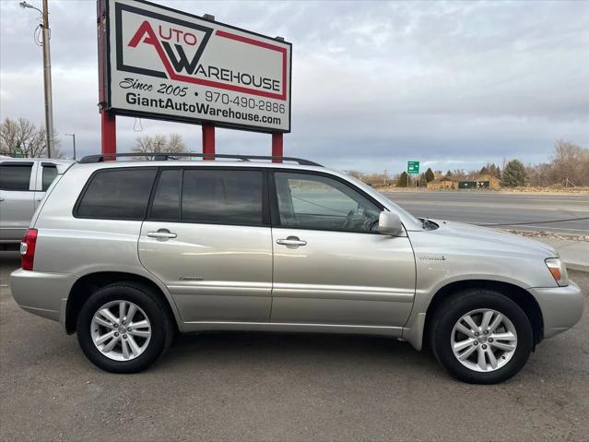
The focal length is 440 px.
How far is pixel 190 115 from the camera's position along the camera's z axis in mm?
9495

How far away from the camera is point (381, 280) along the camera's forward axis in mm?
3441

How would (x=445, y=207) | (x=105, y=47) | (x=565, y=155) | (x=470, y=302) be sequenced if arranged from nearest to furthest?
(x=470, y=302) → (x=105, y=47) → (x=445, y=207) → (x=565, y=155)

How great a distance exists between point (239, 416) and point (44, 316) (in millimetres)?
1918

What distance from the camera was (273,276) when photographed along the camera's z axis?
3.48 m

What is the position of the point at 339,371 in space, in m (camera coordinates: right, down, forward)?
(0.38, 1.25, 3.70)

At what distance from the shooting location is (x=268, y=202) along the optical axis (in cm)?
363

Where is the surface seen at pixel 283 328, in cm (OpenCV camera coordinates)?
(-9, 87, 363)

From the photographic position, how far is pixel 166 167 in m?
3.78

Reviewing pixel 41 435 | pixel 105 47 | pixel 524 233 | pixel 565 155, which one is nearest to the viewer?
pixel 41 435

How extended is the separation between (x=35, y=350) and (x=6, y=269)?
4.39 metres

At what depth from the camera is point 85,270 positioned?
3547mm

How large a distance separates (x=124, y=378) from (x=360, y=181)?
2.52 meters

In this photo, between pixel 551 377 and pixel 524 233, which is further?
pixel 524 233

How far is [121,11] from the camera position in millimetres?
8277

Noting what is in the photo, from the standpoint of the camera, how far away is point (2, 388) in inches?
133

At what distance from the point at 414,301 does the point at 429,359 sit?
0.86 meters

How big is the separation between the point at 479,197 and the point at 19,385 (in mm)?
37309

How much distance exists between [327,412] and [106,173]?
103 inches

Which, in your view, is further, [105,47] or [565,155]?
[565,155]

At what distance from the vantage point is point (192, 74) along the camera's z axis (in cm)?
936

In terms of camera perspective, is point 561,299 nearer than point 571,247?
Yes

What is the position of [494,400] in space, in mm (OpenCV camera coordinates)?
(1470, 1314, 3262)
